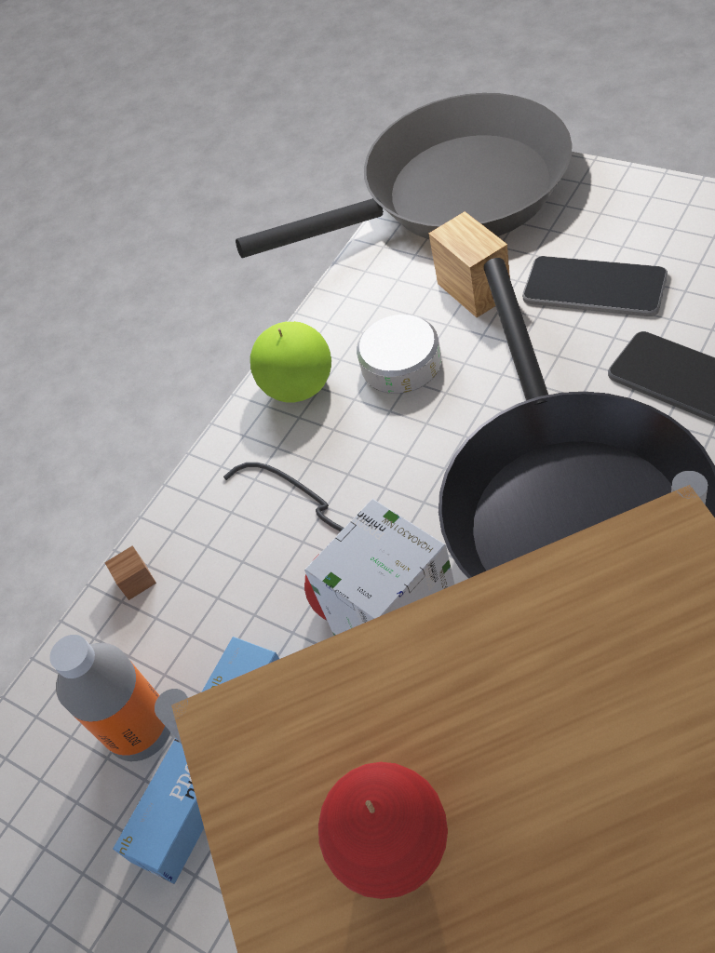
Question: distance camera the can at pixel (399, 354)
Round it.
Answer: It's roughly 1.03 metres from the lens.

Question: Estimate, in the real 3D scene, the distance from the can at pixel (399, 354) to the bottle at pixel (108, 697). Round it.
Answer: Roughly 0.45 metres.

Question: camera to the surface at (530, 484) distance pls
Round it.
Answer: Estimated at 0.94 metres.

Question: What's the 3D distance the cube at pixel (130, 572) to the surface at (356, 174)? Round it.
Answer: Roughly 1.83 metres.

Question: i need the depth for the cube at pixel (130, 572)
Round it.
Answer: 0.94 metres, roughly.

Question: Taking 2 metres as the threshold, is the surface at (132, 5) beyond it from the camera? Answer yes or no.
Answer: yes

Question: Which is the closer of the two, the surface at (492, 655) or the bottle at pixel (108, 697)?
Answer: That would be the surface at (492, 655).

